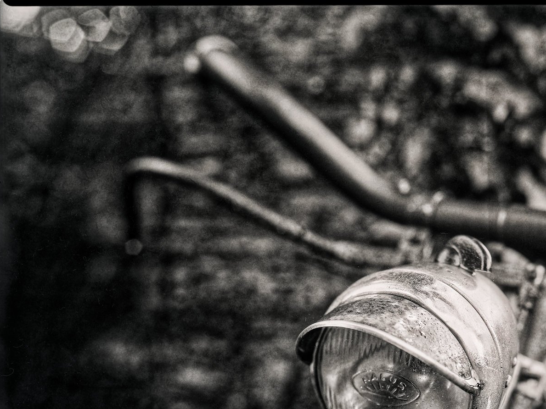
the lamp rim band vs the embossed logo on lens at 385,387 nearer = The lamp rim band.
viewer distance to the point at 469,217 = 0.42 metres.
measured distance the ribbed glass lens at 386,396 to the point at 413,216 = 0.15 metres.
true distance the embossed logo on lens at 385,387 to the lamp rim band at 406,347 = 0.06 metres.
foreground pick, the point at 521,223 vs the ribbed glass lens at 386,396 = The ribbed glass lens at 386,396.
